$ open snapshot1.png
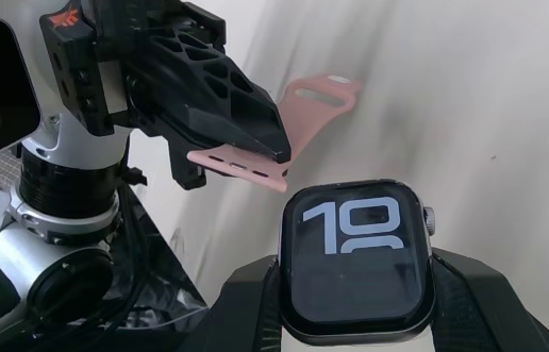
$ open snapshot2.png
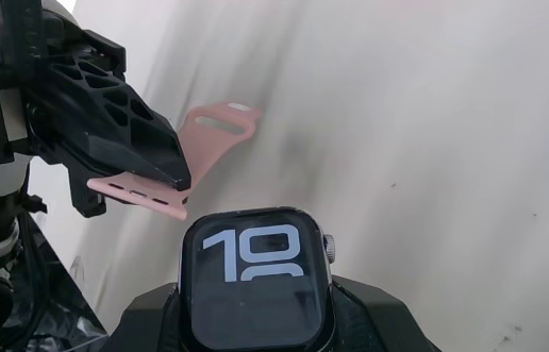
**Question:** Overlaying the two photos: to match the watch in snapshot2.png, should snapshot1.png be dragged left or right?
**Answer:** left

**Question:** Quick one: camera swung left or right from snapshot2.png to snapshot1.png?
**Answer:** left

